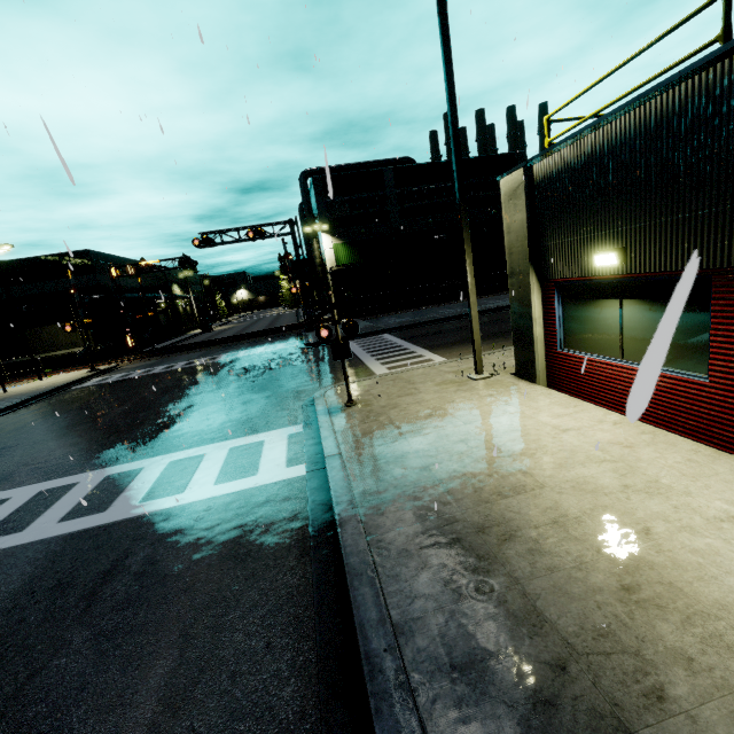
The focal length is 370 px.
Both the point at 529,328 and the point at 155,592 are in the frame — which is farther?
the point at 529,328

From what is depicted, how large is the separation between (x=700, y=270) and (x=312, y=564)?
6.47 meters

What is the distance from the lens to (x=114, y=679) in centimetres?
357

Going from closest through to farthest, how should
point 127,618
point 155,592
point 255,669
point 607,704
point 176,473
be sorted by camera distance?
point 607,704
point 255,669
point 127,618
point 155,592
point 176,473

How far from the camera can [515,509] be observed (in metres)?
4.60

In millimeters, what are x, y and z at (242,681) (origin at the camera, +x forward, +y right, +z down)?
(3342, -1133, 2867)

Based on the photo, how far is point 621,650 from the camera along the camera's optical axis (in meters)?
2.82

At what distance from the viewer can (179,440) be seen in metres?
10.0

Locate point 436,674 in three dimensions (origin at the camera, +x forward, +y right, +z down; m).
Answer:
(2.87, 0.54, 2.41)

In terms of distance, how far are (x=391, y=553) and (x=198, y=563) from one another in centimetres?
275

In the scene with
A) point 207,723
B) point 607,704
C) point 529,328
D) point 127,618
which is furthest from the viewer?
point 529,328

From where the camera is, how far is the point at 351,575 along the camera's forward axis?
3.97 metres

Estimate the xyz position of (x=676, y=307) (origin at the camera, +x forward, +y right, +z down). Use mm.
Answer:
(475, 400, -76)

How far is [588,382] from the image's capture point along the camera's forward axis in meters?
7.48

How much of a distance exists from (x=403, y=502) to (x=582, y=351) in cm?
518

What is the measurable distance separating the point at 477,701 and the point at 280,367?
16.5 meters

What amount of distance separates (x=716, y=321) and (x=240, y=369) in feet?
60.7

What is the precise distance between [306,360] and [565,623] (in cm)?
1664

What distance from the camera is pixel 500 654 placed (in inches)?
116

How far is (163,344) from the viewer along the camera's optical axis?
4416 cm

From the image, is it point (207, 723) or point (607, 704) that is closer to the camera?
point (607, 704)

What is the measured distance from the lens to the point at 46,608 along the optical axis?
4.66 meters

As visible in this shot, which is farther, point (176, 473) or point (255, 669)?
point (176, 473)
